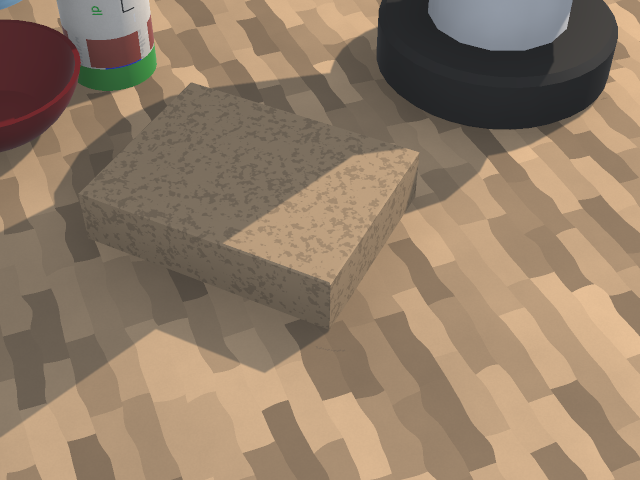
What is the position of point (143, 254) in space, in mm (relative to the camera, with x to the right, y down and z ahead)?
(-84, 7, 472)

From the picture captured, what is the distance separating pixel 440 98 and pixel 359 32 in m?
0.10

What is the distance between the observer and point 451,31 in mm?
551

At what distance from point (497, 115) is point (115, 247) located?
21.6cm

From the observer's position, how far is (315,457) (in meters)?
0.40

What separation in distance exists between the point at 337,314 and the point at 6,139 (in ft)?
0.64

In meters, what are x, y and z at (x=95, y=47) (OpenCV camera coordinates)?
(-0.125, -0.108, 0.554)

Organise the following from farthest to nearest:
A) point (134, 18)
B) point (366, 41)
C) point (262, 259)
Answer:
1. point (366, 41)
2. point (134, 18)
3. point (262, 259)

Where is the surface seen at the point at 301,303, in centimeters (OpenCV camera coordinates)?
(-0.8, 2.8, 44.1)

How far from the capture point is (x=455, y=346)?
438 mm

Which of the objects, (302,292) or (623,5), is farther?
(623,5)

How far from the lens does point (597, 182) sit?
0.52m

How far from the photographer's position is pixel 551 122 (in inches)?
21.56

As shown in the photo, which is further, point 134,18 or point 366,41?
point 366,41

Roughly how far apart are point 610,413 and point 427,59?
220 millimetres

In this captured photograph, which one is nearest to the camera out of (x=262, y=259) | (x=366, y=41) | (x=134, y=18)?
(x=262, y=259)

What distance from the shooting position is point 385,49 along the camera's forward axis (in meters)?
0.56

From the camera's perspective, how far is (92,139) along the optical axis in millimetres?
542

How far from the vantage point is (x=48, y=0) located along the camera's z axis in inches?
25.42

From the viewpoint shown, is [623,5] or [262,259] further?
[623,5]

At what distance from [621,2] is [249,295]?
350 millimetres

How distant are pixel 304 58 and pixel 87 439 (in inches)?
11.29

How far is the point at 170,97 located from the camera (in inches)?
22.44
